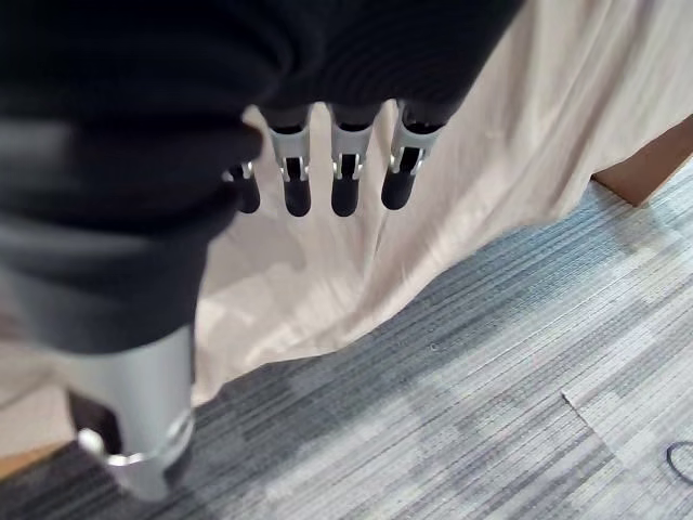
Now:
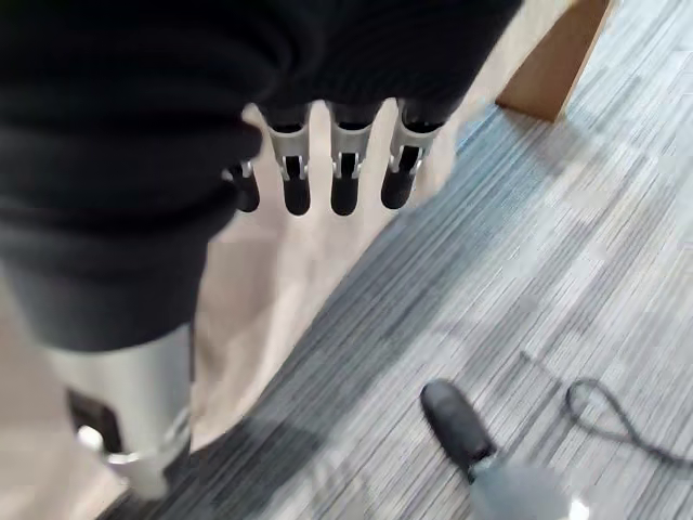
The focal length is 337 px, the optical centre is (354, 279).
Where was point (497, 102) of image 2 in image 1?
on the gripper
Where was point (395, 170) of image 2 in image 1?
on the gripper
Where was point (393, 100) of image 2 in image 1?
on the gripper
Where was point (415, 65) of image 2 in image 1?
on the gripper
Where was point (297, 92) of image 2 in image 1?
on the gripper
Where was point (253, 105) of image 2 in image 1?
on the gripper
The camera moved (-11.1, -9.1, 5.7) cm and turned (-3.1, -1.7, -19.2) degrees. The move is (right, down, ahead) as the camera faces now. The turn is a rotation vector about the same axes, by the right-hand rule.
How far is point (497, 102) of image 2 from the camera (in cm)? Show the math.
Match in image 1: it moves with the camera, so can't triangulate
Depth by eye ≈ 5.1 cm
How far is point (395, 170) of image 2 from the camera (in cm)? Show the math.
Match in image 1: it moves with the camera, so can't triangulate
Depth by eye ≈ 15.5 cm
